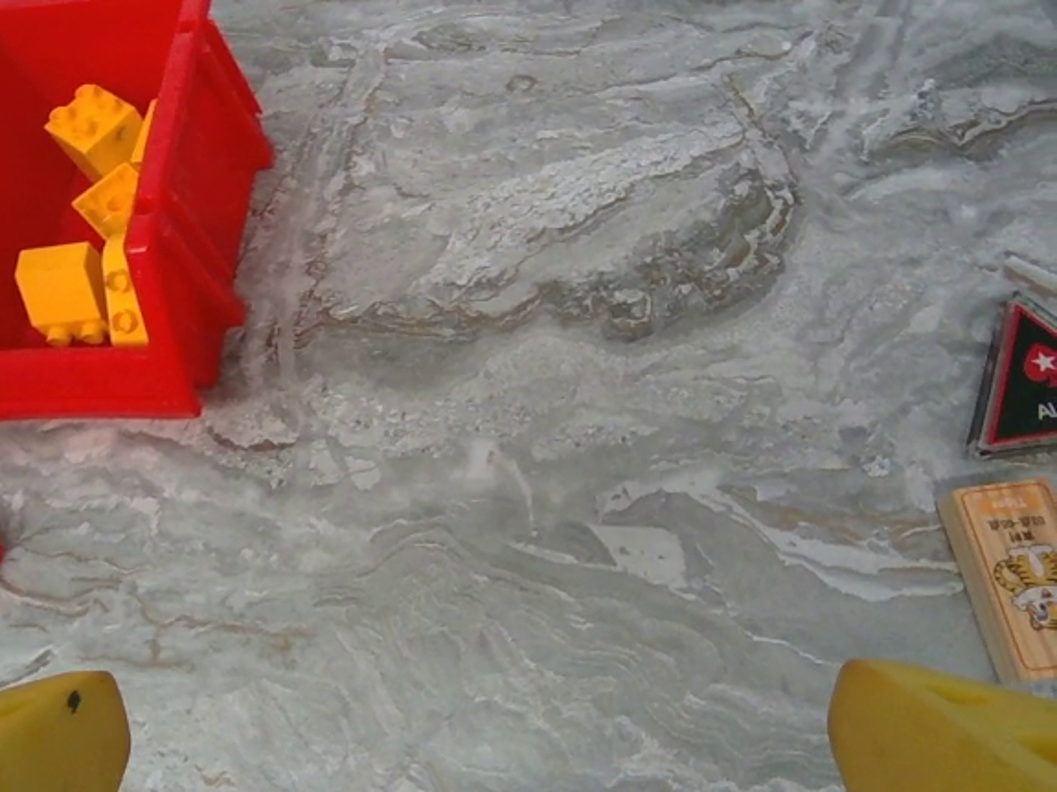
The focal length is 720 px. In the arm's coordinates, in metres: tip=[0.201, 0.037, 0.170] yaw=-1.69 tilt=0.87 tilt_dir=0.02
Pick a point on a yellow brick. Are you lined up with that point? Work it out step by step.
Yellow brick: pixel (94, 127)
Spot straight below the gripper: (557, 730)
Gap right in the image ≈ -0.188 m
Gap up in the image ≈ 0.252 m
Image right, in the arm's axes = (cos(yaw), sin(yaw)) = (cos(-1.69), sin(-1.69)) = (-0.119, -0.993)
Image up, in the arm's axes = (-sin(yaw), cos(yaw)) = (0.993, -0.119)
Move = gap right × image right + gap up × image up = -0.188 × (-0.119, -0.993) + 0.252 × (0.993, -0.119) = (0.273, 0.157) m
Goal = tip + move = (0.201, 0.037) + (0.273, 0.157) = (0.474, 0.194) m
Length of the move = √(0.273² + 0.157²) = 0.315 m
Lined up (within 0.02 m)? 0.315 ≥ 0.02, so no
